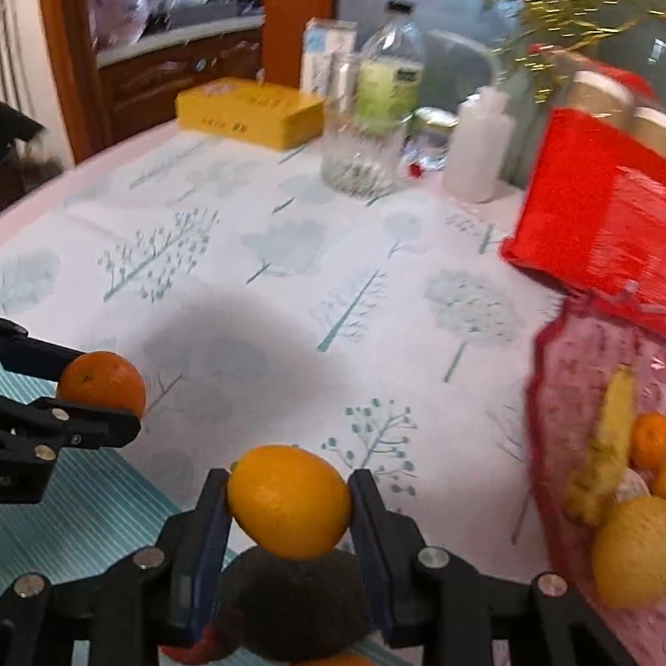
If you removed whichever of the lemon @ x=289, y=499 or the banana is further right in the image, which would remain? -> the lemon
If the lens is focused on the lemon, should I tell the photographer to turn the focus nearer or farther to sharpen the banana? -> farther
If a push sent the lemon sliding away from the banana, which direction would it head from the camera's viewpoint, left or right? -> left
